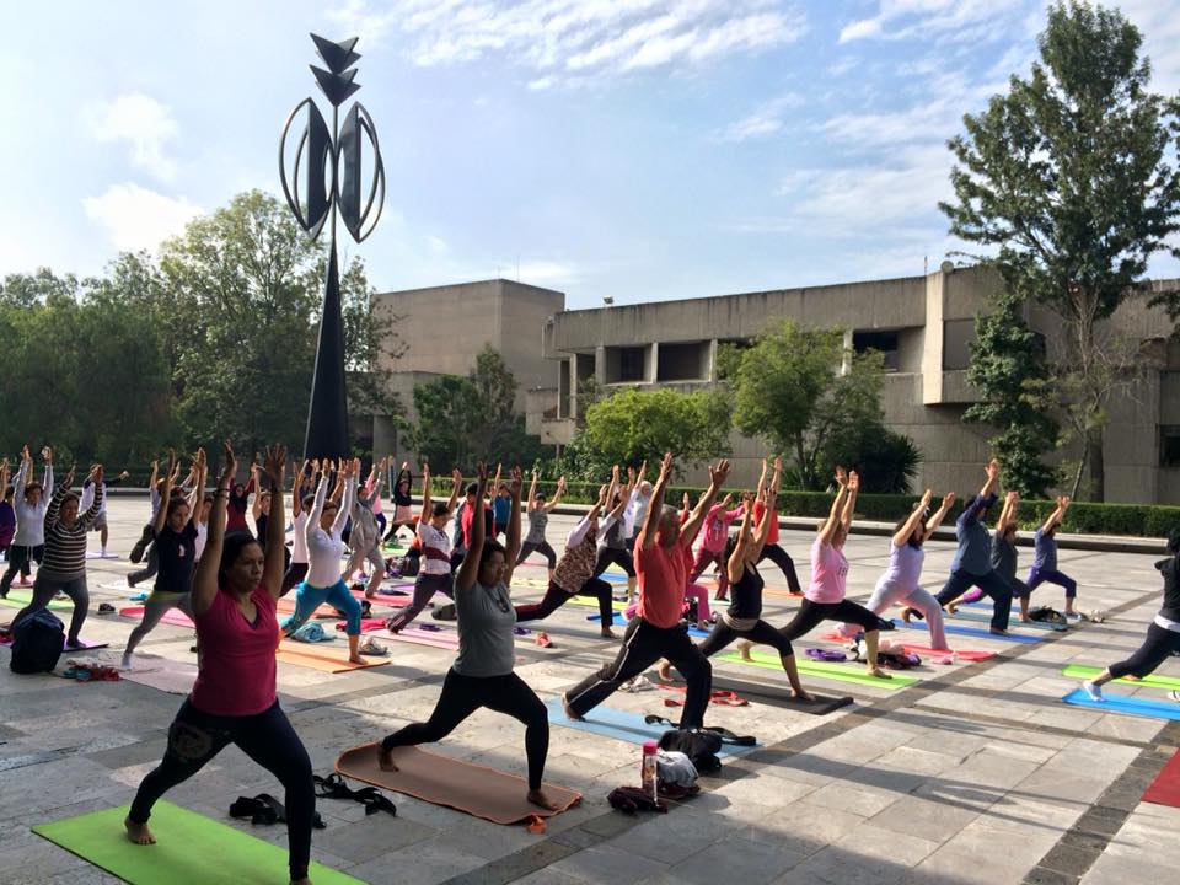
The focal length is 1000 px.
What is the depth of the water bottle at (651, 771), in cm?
602.0
